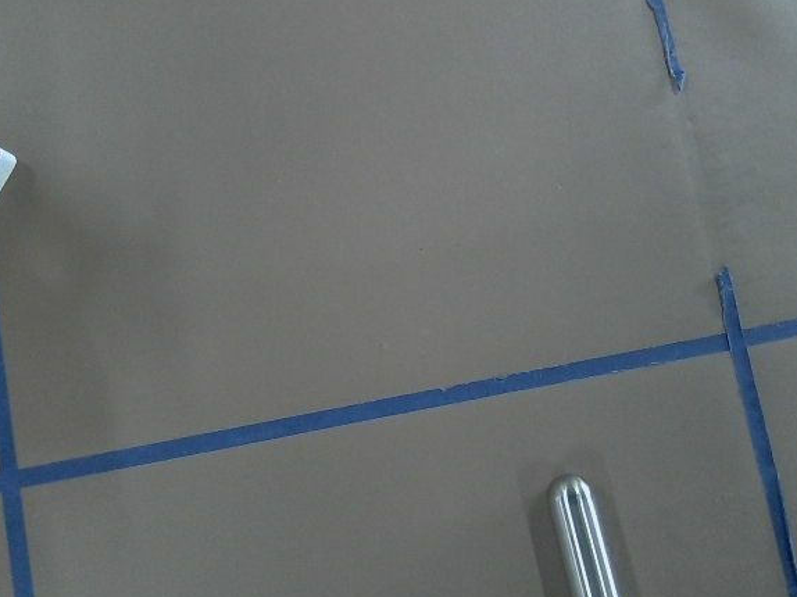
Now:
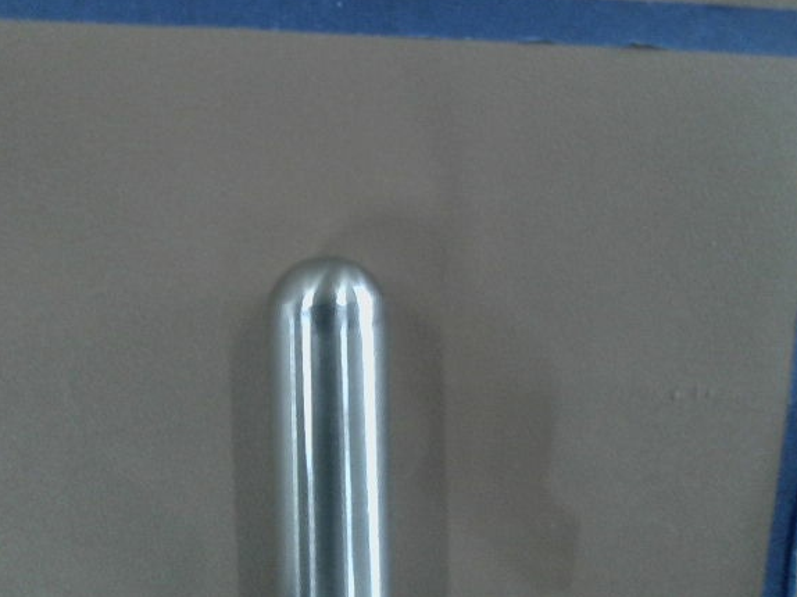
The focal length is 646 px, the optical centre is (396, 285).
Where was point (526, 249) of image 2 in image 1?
[636, 452]
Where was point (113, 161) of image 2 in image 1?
[469, 454]
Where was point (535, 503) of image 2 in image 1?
[671, 563]
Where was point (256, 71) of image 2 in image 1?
[516, 407]
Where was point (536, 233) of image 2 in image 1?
[638, 445]
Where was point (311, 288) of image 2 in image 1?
[565, 488]
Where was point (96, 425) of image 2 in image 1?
[480, 568]
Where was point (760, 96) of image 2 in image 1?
[708, 371]
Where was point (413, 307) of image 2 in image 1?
[597, 487]
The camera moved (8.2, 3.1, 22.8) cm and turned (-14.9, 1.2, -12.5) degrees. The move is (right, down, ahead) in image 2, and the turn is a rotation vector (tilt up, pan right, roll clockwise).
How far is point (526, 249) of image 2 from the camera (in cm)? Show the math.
Match in image 1: (636, 452)
Lens distortion: small
With the camera's turn undone = (636, 452) rotated by (14.9, -1.2, 12.5) degrees = (589, 325)
Shift in y = 325 − 249 = 76 px
Pixels from centre = 325 − 285 = 40 px
Depth = (focal length × move down − pixels from centre × move ahead) ÷ shift = (646 × 3.1 − 40 × 22.8) ÷ 76 = (2002.6 − 912) ÷ 76 = 1090.6 ÷ 76 = 14.3 cm
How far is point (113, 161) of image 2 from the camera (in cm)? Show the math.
Match in image 1: (469, 454)
Lens distortion: small
With the camera's turn undone = (469, 454) rotated by (14.9, -1.2, 12.5) degrees = (434, 293)
Shift in x = 434 − 113 = 321 px
Pixels from centre = 434 − 396 = 38 px
Depth = (focal length × move right − pixels from centre × move ahead) ÷ shift = (646 × 8.2 − 38 × 22.8) ÷ 321 = (5297.2 − 866.4) ÷ 321 = 4430.8 ÷ 321 = 13.8 cm
